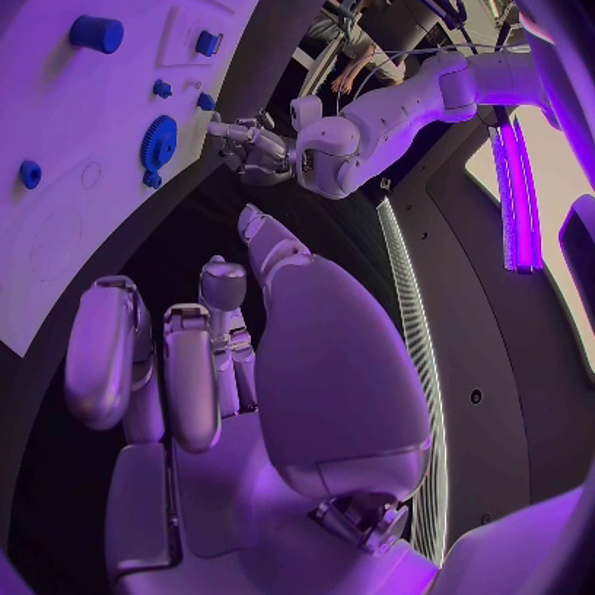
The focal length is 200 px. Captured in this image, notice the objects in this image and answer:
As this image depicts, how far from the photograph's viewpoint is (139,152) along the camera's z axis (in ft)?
0.515

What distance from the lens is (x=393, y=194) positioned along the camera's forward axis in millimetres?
2622

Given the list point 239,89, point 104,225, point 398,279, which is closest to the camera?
point 104,225

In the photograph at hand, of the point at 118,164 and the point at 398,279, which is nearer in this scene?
the point at 118,164

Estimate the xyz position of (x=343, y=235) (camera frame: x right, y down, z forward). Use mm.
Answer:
(401, -424, 1651)

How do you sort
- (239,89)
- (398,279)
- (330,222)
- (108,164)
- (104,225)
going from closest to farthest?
(108,164) < (104,225) < (239,89) < (330,222) < (398,279)

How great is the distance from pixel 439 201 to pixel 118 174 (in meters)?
2.645

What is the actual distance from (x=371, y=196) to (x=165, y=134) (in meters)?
3.004

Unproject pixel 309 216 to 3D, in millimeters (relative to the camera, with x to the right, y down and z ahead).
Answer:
(98, -477, 1411)

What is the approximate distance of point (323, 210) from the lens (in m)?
1.569

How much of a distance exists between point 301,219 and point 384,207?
196.0 cm

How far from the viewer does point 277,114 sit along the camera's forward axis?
5.496 feet

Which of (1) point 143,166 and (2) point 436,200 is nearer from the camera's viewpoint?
(1) point 143,166

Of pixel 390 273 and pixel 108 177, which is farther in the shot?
pixel 390 273

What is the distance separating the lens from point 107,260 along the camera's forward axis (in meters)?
0.196

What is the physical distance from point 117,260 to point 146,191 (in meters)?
0.103

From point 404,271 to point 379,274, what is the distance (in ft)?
1.379

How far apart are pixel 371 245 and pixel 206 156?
6.324ft

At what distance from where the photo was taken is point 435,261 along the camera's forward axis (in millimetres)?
1750

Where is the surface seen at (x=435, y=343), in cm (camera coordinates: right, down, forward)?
(122.8, 32.1, 150.9)

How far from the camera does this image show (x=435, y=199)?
1929mm

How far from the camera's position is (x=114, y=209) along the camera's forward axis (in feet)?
0.528

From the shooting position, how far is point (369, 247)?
6.482ft
